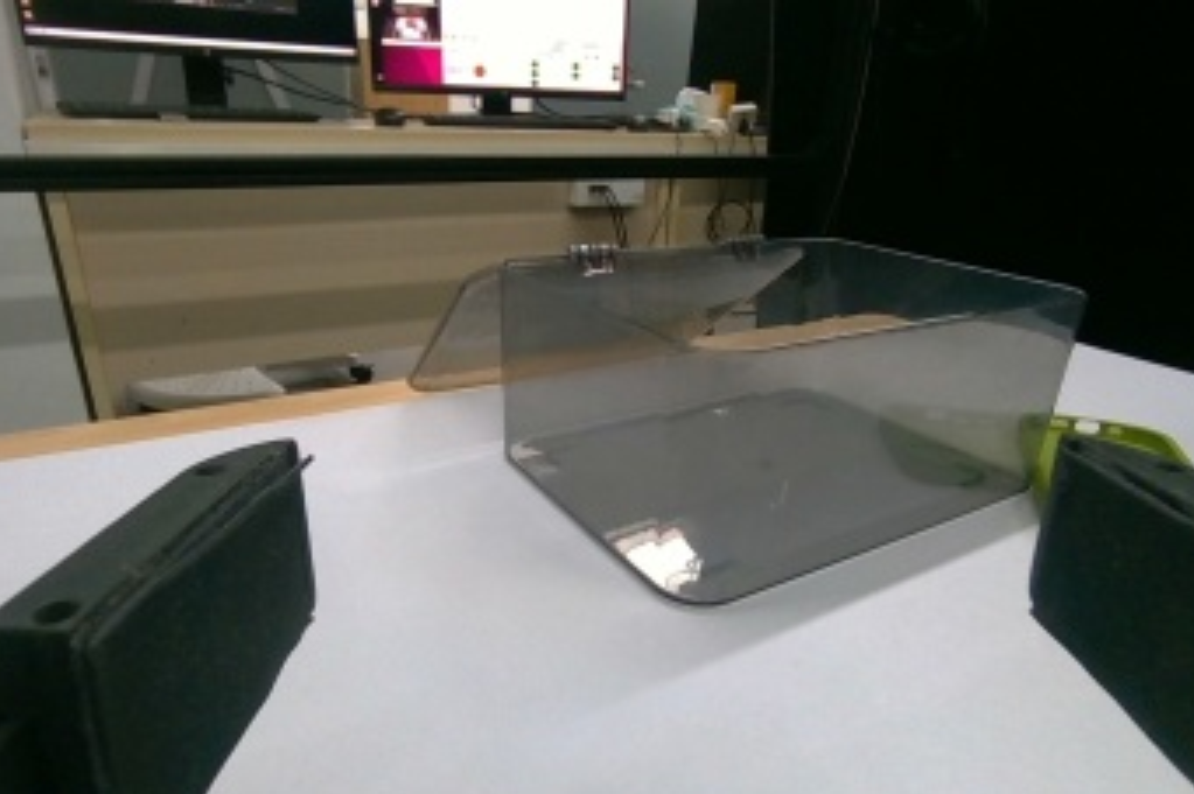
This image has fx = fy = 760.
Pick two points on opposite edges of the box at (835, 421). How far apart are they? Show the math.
Physical size ≈ 25.2 cm
Edge pixels: (505, 421), (1045, 421)
Apparent size = 1045 - 505 = 540 px
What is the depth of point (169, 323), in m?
1.33
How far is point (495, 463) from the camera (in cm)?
37.9
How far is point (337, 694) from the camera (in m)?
0.23
